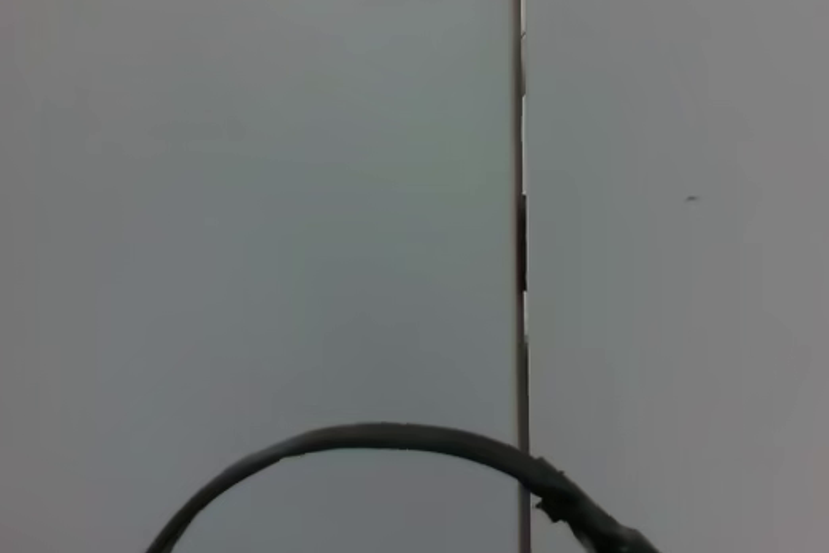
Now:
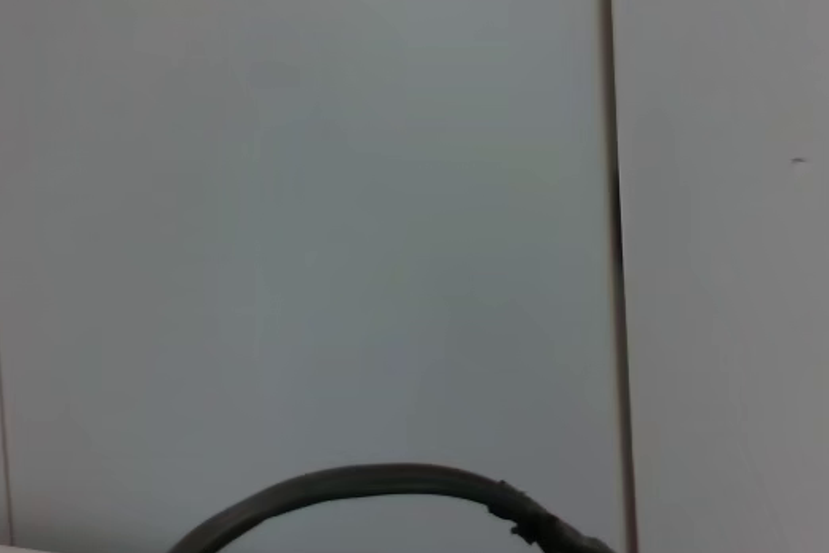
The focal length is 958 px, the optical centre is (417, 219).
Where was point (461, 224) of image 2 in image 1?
[364, 250]
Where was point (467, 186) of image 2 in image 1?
[372, 211]
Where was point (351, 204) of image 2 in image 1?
[248, 225]
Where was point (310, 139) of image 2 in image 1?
[207, 156]
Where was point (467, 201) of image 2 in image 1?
[371, 226]
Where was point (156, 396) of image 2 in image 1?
[6, 428]
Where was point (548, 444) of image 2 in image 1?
[442, 473]
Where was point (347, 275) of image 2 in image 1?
[238, 299]
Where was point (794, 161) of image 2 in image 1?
[688, 200]
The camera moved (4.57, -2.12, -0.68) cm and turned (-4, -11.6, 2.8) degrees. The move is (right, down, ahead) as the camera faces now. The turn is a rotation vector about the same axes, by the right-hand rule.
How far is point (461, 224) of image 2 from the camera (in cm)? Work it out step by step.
In image 1: (364, 250)
Lens distortion: small
Without the rotation = (364, 250) rotated by (4, 11.6, -2.8) degrees = (559, 181)
Disparity in x = 559 - 461 = 98 px
Pixels from centre = 559 - 417 = 142 px
Depth = (focal length * move right - pixels from centre * move ahead) / disparity = (958 * 4.57 - 142 * (-0.68)) / 98 = (4378.06 - (-96.56)) / 98 = 4474.62 / 98 = 45.7 cm
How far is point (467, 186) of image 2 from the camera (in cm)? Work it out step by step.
In image 1: (372, 211)
Lens distortion: small
Without the rotation = (372, 211) rotated by (4, 11.6, -2.8) degrees = (565, 141)
Disparity in x = 565 - 467 = 98 px
Pixels from centre = 565 - 417 = 148 px
Depth = (focal length * move right - pixels from centre * move ahead) / disparity = (958 * 4.57 - 148 * (-0.68)) / 98 = (4378.06 - (-100.64)) / 98 = 4478.7 / 98 = 45.7 cm
